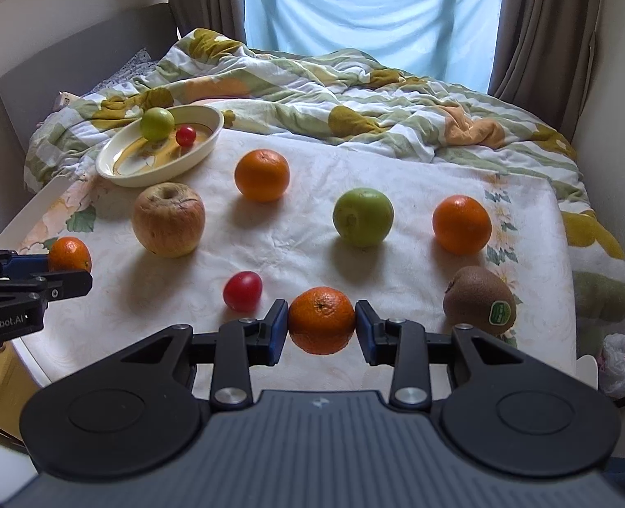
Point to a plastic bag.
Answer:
(617, 364)

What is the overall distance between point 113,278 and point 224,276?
0.392 feet

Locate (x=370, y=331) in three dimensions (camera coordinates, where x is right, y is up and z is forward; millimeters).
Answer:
(20, -27, 104)

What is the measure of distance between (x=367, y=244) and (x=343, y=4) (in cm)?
145.2

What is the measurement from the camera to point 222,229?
29.0 centimetres

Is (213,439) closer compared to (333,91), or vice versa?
(213,439)

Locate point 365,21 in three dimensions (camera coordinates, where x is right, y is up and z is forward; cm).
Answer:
(24.9, 110.1, 113.4)

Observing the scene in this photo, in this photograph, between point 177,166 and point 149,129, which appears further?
point 149,129

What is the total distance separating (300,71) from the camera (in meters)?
0.883

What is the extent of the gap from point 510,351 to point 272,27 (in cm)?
177.1

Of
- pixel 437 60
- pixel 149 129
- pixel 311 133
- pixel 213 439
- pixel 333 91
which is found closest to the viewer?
pixel 213 439

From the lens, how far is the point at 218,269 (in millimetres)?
260

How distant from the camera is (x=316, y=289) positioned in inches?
5.43

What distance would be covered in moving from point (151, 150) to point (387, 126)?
2.036 ft

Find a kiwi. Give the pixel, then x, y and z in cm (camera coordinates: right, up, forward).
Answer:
(480, 301), at (11.8, -3.5, 19.2)

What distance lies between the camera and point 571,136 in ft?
2.862

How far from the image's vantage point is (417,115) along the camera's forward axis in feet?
2.271

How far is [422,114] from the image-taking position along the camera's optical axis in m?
0.699

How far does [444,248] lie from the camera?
0.268 meters
